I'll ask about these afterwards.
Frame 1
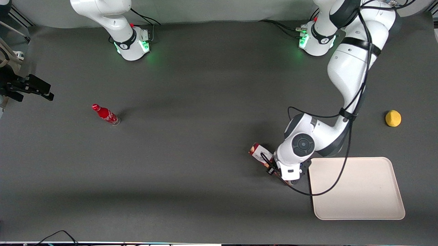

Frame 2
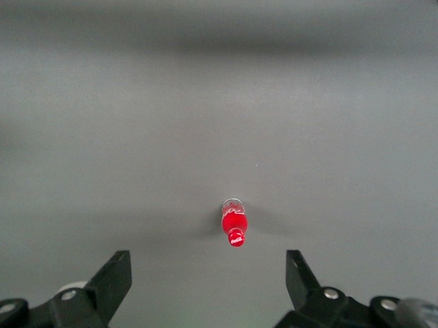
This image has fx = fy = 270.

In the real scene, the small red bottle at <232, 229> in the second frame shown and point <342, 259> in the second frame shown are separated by 32.3 cm, point to point.
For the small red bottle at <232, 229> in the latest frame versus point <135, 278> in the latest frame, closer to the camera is the small red bottle at <232, 229> in the latest frame.
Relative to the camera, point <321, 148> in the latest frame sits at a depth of 62.0 cm.
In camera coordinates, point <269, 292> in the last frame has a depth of 68.3 cm.
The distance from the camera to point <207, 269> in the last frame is 66.4 cm.
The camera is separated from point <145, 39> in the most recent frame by 58.4 cm.
